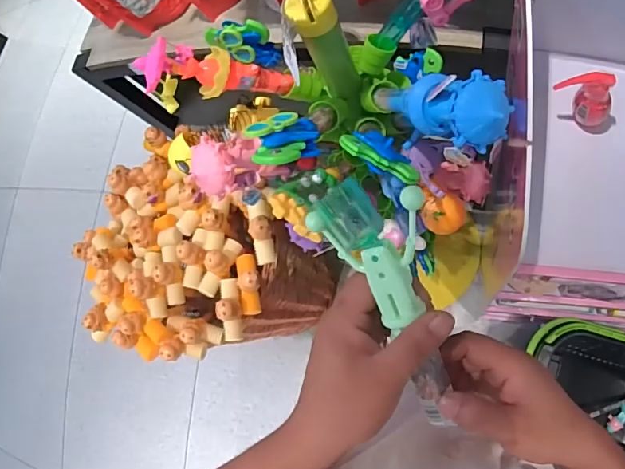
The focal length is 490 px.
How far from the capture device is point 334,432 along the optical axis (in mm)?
285

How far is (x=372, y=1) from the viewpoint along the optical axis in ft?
2.232

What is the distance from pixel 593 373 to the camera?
1.172 m

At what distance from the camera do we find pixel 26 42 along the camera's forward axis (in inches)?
88.55

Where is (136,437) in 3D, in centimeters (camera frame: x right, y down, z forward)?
(-62.8, 67.7, 152.8)

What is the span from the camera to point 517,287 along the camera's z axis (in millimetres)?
701

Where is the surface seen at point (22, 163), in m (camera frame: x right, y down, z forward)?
(-1.327, -0.370, 1.964)

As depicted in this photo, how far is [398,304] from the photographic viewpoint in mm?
290

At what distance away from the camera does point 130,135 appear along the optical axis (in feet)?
5.914

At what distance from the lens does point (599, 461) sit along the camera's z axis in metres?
0.286

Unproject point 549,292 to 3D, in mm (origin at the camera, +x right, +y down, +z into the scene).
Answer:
(375, 84, 712)

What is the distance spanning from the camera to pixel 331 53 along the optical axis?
46.2 centimetres
